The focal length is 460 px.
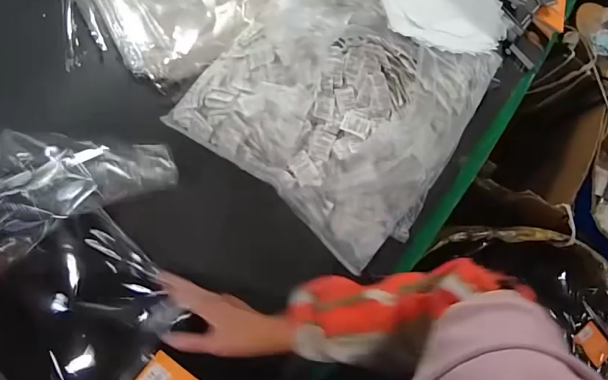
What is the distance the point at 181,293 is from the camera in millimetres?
511

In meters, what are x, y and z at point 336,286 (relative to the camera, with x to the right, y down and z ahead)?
(0.033, 0.103, 0.478)

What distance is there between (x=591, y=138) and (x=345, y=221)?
869 millimetres

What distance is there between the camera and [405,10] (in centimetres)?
64.5

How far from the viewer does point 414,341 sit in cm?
39.3

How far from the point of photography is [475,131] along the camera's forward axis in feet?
2.373

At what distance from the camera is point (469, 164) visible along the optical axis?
689 mm

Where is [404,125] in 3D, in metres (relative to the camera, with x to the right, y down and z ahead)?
(0.135, -0.085, 0.593)

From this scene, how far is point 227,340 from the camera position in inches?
18.97

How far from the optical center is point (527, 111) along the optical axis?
4.227 feet

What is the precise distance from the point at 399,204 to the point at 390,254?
0.072m

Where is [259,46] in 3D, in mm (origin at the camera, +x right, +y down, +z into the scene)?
(-64, -199, 612)

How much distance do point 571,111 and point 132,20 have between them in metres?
1.153

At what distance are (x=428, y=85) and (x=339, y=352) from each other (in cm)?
36.1

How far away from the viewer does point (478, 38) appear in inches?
25.40

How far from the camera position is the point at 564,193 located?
40.78 inches
